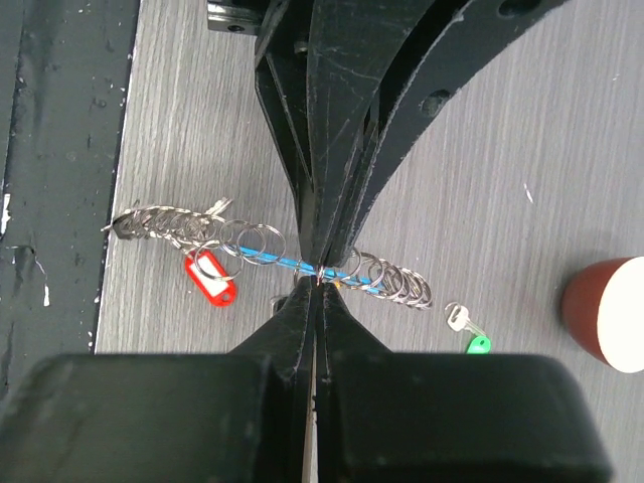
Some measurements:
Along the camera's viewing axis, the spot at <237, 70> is 28.7 centimeters out.
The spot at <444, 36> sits 8.6 centimeters from the camera.
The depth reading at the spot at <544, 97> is 39.7 centimeters.
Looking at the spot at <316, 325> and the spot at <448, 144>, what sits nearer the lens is the spot at <316, 325>.
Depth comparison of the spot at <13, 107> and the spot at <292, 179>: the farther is the spot at <13, 107>.
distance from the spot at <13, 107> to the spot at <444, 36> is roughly 27.0 centimeters
